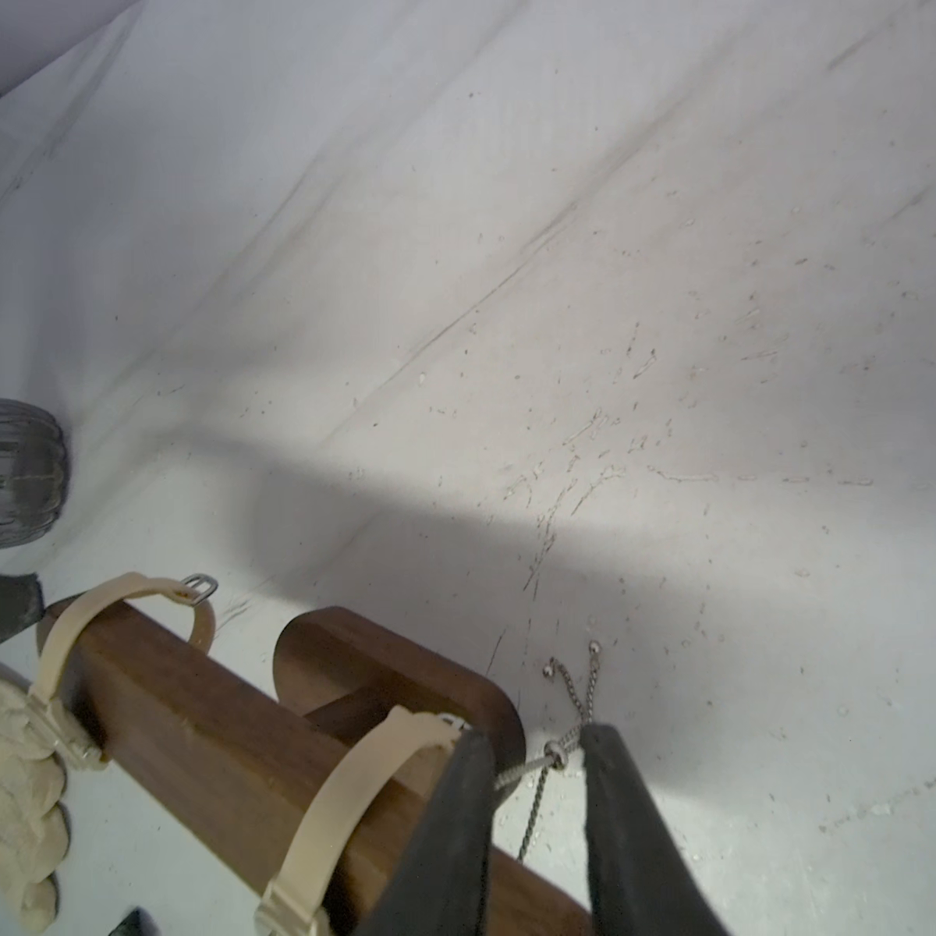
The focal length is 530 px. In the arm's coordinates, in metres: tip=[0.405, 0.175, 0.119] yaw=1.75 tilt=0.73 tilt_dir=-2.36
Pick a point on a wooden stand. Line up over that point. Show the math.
Wooden stand: pixel (214, 730)
Where the gripper would land: (666, 642)
Offset right in the image ≈ -0.119 m
Offset up in the image ≈ -0.020 m
Image right, in the arm's axes = (cos(yaw), sin(yaw)) = (cos(1.75), sin(1.75)) = (-0.178, 0.984)
Image up, in the arm's axes = (-sin(yaw), cos(yaw)) = (-0.984, -0.178)
Move = offset right × image right + offset up × image up = -0.119 × (-0.178, 0.984) + (-0.020) × (-0.984, -0.178) = (0.041, -0.114) m
Target = tip + move = (0.405, 0.175) + (0.041, -0.114) = (0.446, 0.061) m
Distance to move = √(0.041² + (-0.114)²) = 0.121 m
Lined up already (within 0.02 m)? 0.121 ≥ 0.02, so no
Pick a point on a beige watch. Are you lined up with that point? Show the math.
Beige watch: pixel (343, 812)
Where the gripper would land: (666, 642)
Offset right in the image ≈ -0.063 m
Offset up in the image ≈ -0.029 m
Image right, in the arm's axes = (cos(yaw), sin(yaw)) = (cos(1.75), sin(1.75)) = (-0.178, 0.984)
Image up, in the arm's axes = (-sin(yaw), cos(yaw)) = (-0.984, -0.178)
Move = offset right × image right + offset up × image up = -0.063 × (-0.178, 0.984) + (-0.029) × (-0.984, -0.178) = (0.040, -0.057) m
Target = tip + move = (0.405, 0.175) + (0.040, -0.057) = (0.445, 0.118) m
Distance to move = √(0.040² + (-0.057)²) = 0.070 m
Lined up (within 0.02 m)? 0.070 ≥ 0.02, so no
